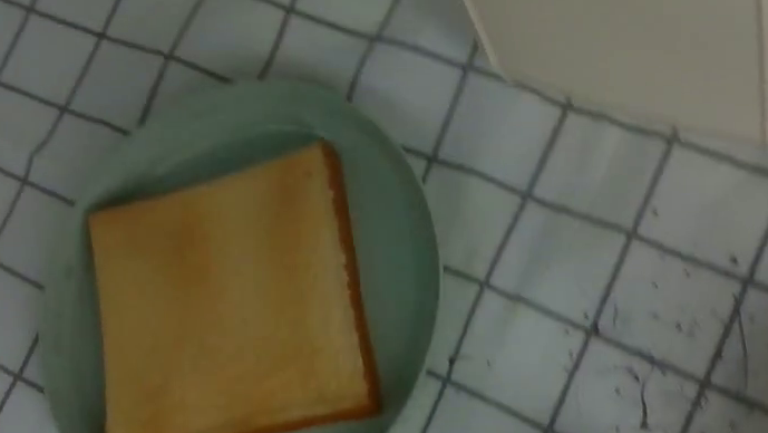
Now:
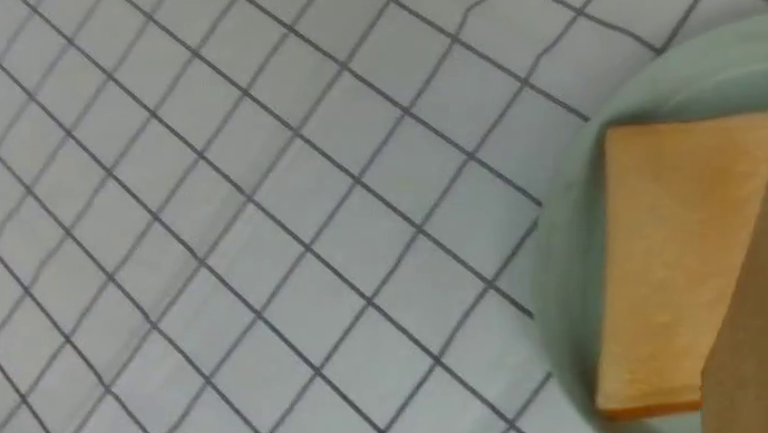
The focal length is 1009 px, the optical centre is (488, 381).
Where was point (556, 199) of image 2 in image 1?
[59, 286]
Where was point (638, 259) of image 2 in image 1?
[124, 329]
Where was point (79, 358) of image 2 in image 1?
out of view
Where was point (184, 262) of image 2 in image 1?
out of view
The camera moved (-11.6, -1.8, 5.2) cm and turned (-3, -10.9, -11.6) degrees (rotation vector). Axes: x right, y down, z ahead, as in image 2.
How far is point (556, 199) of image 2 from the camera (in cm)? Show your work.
In image 1: (59, 286)
Lens distortion: small
Without the rotation = (59, 286) rotated by (3, 10.9, 11.6) degrees = (298, 178)
Disparity in x = 298 - 556 = -258 px
Pixels from centre = 298 - 488 = -190 px
Depth = (focal length × move right - pixels from centre × move ahead) / disparity = (1009 × (-11.6) - (-190) × 5.2) / (-258) = (-11704.4 - (-988)) / (-258) = -10716.4 / (-258) = 41.5 cm
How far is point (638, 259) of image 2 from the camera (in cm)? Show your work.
In image 1: (124, 329)
Lens distortion: small
Without the rotation = (124, 329) rotated by (3, 10.9, 11.6) degrees = (349, 229)
Disparity in x = 349 - 638 = -289 px
Pixels from centre = 349 - 488 = -139 px
Depth = (focal length × move right - pixels from centre × move ahead) / disparity = (1009 × (-11.6) - (-139) × 5.2) / (-289) = (-11704.4 - (-722.8)) / (-289) = -10981.6 / (-289) = 38.0 cm
